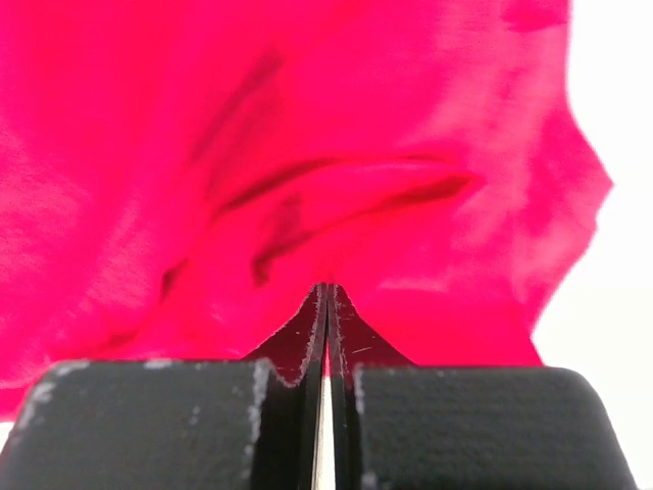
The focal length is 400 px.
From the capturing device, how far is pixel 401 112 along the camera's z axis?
13.9cm

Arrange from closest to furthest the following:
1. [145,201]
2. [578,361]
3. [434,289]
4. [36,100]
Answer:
1. [36,100]
2. [145,201]
3. [434,289]
4. [578,361]

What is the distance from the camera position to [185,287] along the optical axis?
0.155m

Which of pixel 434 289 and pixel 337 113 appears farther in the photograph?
pixel 434 289

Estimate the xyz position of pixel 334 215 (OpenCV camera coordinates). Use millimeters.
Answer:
(1, -12, 154)

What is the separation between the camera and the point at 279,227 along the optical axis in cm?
15.2

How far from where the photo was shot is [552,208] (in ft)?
0.565

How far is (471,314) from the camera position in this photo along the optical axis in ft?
0.616

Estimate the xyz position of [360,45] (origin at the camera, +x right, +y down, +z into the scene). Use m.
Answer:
(0.009, -0.065, 0.128)

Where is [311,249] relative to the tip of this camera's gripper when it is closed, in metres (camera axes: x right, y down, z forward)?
(-0.007, -0.016, 0.010)

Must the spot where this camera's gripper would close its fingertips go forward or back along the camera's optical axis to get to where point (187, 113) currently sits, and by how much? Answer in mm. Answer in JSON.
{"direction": "back", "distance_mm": 25}

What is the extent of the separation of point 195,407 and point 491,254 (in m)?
0.169

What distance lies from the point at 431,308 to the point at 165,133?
0.131m

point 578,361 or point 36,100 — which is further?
point 578,361

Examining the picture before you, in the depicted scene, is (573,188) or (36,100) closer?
(36,100)

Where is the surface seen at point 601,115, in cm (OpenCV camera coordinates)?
(11.1, -5.4, 16.2)

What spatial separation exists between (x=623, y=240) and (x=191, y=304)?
0.681ft

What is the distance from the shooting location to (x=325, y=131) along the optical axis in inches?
5.42

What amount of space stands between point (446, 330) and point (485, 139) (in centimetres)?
8.6

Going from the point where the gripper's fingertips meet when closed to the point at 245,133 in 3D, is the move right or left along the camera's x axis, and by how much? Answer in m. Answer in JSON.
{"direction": "left", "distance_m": 0.027}

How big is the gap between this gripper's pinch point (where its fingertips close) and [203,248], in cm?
5.0

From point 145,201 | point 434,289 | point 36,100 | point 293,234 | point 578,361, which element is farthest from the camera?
point 578,361

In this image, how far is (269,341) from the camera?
0.091 metres

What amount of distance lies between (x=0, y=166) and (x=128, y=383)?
12.9cm

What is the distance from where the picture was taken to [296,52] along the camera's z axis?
12.6cm

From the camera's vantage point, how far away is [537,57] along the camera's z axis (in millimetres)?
138
